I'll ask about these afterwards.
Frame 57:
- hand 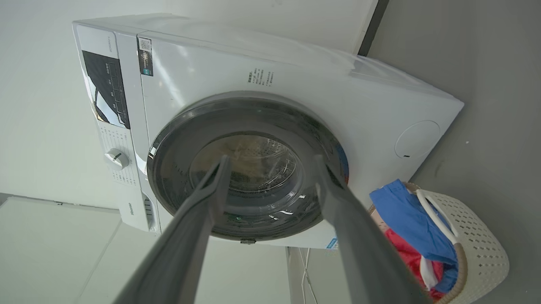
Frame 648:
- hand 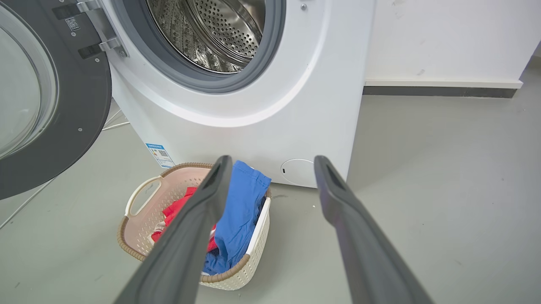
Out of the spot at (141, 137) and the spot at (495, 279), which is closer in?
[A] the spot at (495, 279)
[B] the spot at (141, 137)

A

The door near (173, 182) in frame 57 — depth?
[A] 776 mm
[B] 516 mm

B

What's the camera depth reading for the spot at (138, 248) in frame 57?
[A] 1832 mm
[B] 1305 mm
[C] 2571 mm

B

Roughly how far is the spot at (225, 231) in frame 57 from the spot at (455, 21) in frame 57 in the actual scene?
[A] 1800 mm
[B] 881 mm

B

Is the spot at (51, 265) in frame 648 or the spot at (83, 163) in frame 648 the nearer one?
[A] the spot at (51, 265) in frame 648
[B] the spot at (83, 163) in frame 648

A

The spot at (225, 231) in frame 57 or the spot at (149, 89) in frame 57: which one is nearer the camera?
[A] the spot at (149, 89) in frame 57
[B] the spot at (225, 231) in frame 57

A

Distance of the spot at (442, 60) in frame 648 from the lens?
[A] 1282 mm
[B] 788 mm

B

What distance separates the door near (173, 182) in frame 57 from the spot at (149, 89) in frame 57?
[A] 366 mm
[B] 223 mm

B

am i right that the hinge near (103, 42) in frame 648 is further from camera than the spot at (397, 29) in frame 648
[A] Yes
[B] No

B

